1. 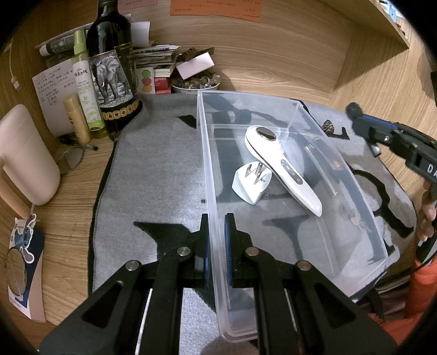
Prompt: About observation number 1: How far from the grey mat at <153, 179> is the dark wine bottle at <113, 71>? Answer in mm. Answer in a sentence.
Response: Going straight from the dark wine bottle at <113, 71> to the grey mat at <153, 179> covers 161 mm.

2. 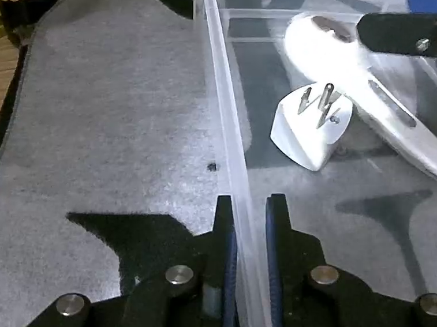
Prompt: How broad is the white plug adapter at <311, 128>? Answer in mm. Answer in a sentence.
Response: In reality, the white plug adapter at <311, 128> is 37 mm wide.

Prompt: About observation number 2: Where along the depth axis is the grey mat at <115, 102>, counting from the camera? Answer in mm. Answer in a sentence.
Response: Relative to the camera, the grey mat at <115, 102> sits at a depth of 211 mm.

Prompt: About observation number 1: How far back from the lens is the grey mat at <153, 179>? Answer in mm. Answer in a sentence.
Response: Relative to the camera, the grey mat at <153, 179> sits at a depth of 199 mm.

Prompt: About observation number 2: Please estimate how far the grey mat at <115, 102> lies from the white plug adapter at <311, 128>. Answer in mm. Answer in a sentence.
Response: The distance separating the grey mat at <115, 102> and the white plug adapter at <311, 128> is roughly 121 mm.

